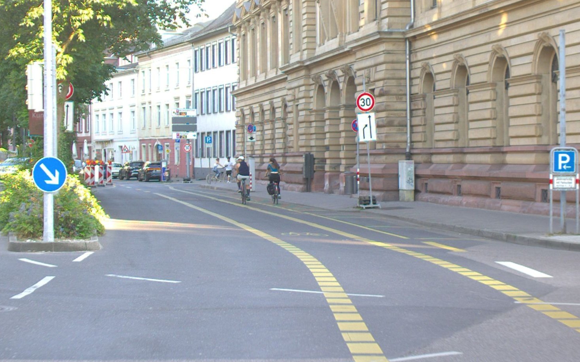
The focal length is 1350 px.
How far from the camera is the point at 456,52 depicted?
42298mm

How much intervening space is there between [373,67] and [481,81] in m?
9.86

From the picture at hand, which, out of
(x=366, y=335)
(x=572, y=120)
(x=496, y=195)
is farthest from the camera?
(x=496, y=195)

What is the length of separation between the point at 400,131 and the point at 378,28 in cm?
447

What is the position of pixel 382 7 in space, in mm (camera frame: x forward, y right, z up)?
(48671, 3337, 6244)

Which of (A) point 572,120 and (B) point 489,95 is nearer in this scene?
(A) point 572,120

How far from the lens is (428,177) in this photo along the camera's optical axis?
45201mm

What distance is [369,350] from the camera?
10928 millimetres

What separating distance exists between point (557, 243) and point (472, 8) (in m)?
16.3

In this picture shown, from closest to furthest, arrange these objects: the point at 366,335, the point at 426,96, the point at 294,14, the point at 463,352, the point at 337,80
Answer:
the point at 463,352
the point at 366,335
the point at 426,96
the point at 337,80
the point at 294,14

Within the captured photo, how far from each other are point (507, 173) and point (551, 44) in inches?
169

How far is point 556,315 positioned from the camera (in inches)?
523

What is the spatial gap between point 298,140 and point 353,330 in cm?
5796

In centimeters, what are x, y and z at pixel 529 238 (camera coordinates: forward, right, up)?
(2698, 479, -115)

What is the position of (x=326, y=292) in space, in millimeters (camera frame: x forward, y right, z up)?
(15566, 425, -1278)

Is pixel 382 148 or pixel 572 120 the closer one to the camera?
pixel 572 120

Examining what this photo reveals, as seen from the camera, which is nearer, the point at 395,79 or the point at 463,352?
the point at 463,352

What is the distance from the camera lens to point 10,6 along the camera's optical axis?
3428 centimetres

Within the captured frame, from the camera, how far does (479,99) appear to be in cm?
4002

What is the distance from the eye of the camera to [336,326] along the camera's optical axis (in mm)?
12502

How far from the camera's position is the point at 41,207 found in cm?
2681

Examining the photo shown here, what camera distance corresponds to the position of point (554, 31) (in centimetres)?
3441

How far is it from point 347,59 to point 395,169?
9889 millimetres
